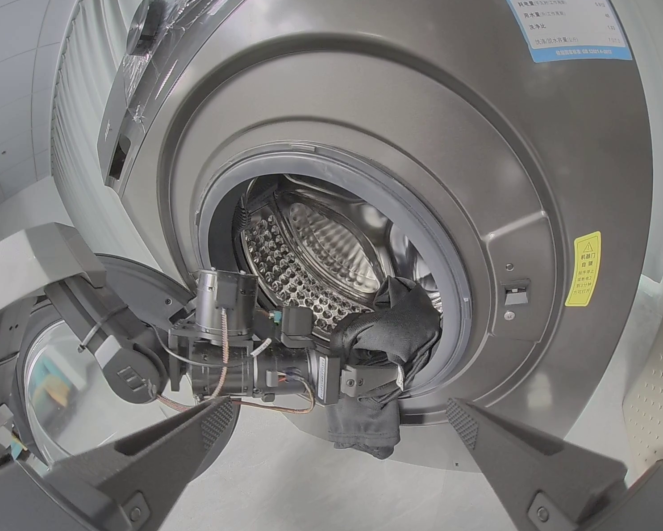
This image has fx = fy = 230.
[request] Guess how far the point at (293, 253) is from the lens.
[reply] ~59.1 centimeters
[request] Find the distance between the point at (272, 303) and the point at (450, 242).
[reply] ~33.2 centimeters
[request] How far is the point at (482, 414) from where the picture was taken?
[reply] ~6.7 centimeters
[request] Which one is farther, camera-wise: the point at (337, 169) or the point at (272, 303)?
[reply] the point at (272, 303)
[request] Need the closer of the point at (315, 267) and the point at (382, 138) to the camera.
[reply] the point at (382, 138)
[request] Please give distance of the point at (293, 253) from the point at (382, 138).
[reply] ~48.0 centimeters
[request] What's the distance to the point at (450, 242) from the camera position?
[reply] ~14.2 centimeters
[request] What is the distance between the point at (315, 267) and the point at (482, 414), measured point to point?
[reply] ~54.0 centimeters
